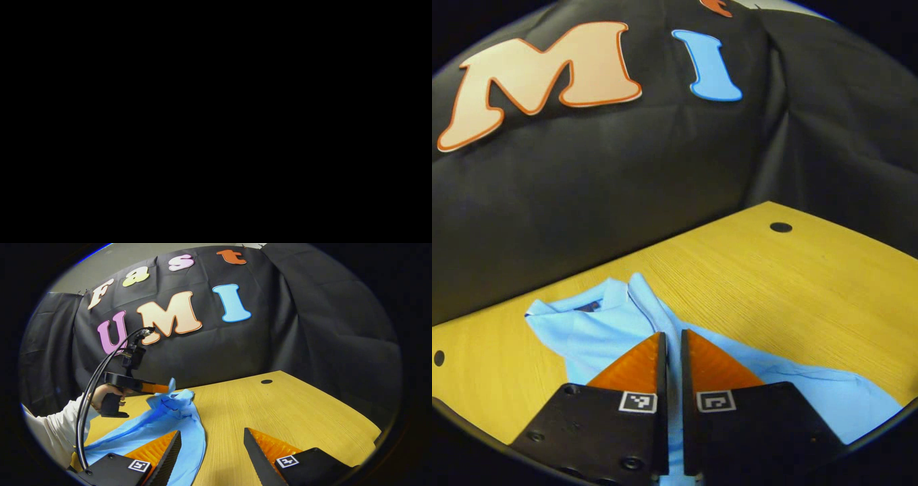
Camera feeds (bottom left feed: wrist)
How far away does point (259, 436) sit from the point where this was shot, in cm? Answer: 10.9 centimetres.
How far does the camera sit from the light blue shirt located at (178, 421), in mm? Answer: 343 millimetres.
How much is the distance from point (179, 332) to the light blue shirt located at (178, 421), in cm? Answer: 51.6 centimetres.
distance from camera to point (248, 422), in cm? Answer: 27.5 centimetres.
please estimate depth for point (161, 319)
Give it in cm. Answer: 64.8 centimetres.
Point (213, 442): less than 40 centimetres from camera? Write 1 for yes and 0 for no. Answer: 1
